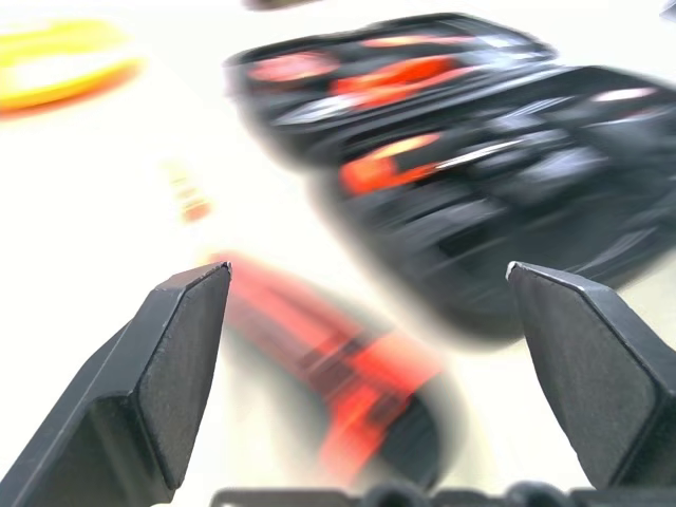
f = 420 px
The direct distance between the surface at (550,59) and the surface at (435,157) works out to 17.1 cm.
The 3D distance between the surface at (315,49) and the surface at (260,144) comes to 10.8 cm.
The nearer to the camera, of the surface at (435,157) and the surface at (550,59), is the surface at (435,157).
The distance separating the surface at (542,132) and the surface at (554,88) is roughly 7.7 cm.
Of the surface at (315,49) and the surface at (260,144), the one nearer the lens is the surface at (260,144).
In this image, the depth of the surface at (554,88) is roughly 29.4 cm.
